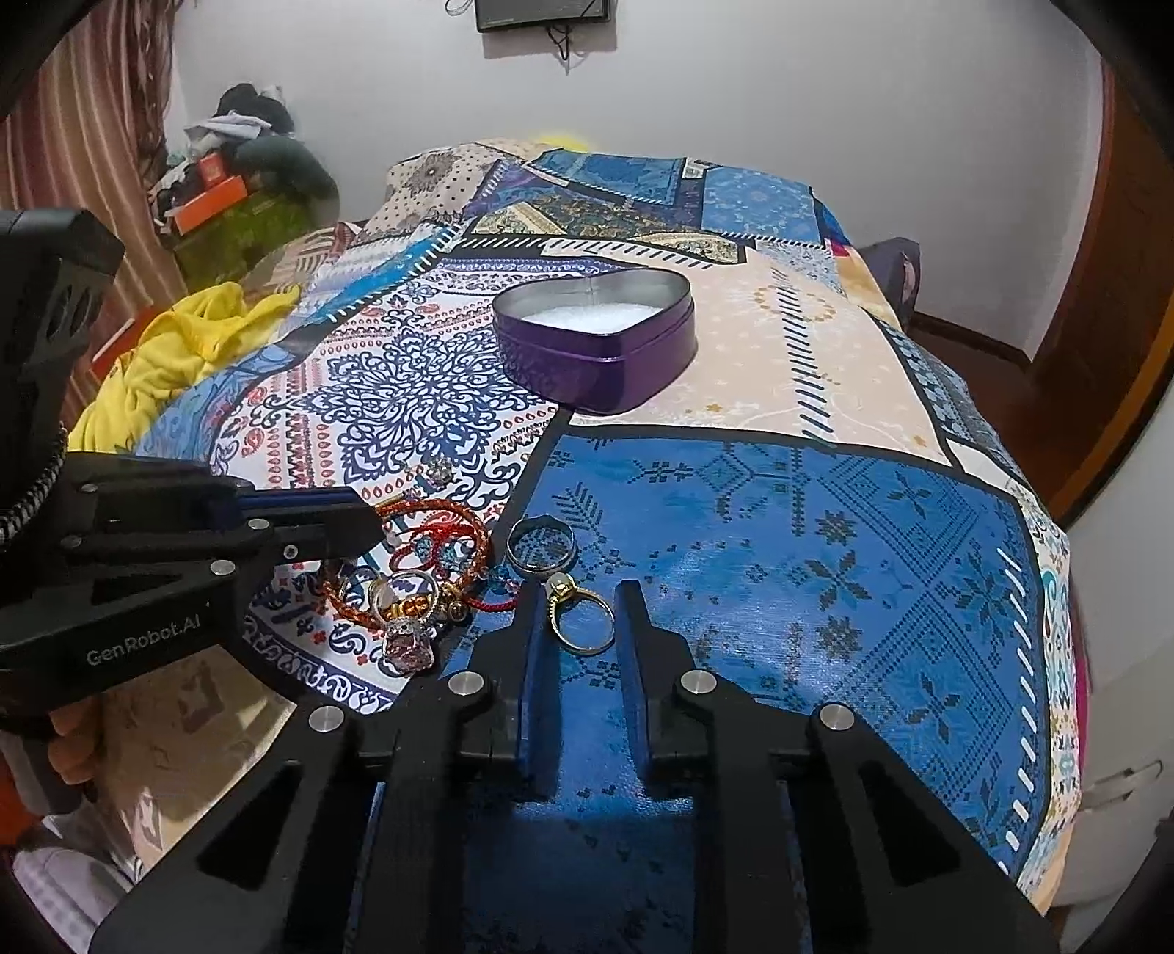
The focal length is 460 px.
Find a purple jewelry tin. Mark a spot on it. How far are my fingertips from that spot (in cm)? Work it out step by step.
Where the fingertips would meet: pixel (575, 610), depth ≈ 12.9 cm
Purple jewelry tin: pixel (580, 369), depth ≈ 17.6 cm
Ahead = object depth - fingertip depth = 17.6 - 12.9 = 4.7 cm
Right of the fingertips ≈ 0.3 cm
Down from the fingertips ≈ -8.2 cm
Straight-line distance = √(ahead² + right² + down²) = √(4.7² + 0.3² + (-8.2)²) = 9.5 cm
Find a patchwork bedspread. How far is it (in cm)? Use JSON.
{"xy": [817, 508], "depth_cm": 13.0}
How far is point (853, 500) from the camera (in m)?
0.129
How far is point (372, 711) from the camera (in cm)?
10.1
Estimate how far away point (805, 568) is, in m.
0.117
